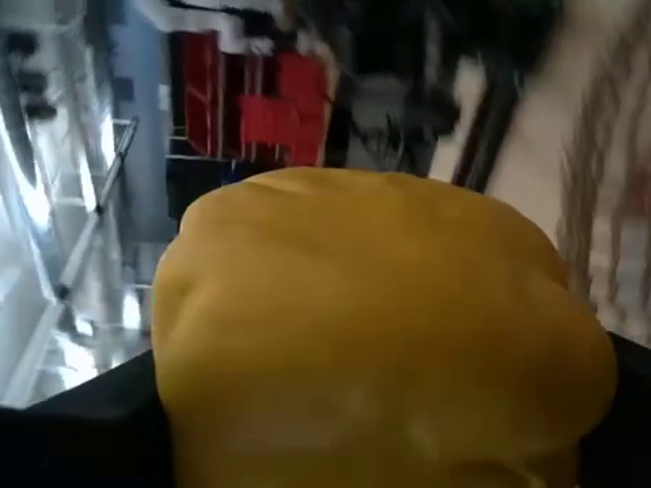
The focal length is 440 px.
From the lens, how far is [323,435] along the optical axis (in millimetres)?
65

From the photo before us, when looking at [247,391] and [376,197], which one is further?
[376,197]

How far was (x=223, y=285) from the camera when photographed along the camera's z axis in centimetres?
7.2

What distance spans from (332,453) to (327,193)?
4.8 cm

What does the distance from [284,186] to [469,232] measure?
39 millimetres

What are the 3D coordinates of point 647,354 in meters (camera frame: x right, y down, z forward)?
(0.057, 0.020, 0.073)

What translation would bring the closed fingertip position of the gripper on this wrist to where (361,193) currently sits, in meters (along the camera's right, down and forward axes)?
(-0.010, -0.030, -0.020)

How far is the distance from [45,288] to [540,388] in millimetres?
5223

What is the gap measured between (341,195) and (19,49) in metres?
4.833

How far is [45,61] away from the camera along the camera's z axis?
397.1 centimetres

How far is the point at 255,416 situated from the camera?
0.214 ft

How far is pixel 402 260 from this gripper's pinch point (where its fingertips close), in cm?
3.9

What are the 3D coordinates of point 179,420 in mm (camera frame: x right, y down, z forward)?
(-22, 26, 67)

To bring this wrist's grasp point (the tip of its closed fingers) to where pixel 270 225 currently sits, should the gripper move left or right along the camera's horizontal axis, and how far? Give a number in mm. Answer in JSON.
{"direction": "left", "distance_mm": 27}

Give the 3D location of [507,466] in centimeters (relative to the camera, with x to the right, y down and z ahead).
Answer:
(2.8, 3.5, 6.6)

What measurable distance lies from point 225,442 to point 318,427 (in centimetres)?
1.4

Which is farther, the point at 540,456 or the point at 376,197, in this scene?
the point at 376,197

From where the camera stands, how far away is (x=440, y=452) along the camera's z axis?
0.213 feet

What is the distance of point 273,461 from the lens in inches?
2.63

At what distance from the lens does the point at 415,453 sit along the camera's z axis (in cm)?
6.5

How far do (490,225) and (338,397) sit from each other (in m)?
0.044

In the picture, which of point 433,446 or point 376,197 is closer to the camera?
point 433,446

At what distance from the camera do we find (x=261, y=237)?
0.080 m

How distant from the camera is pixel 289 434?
0.066 metres
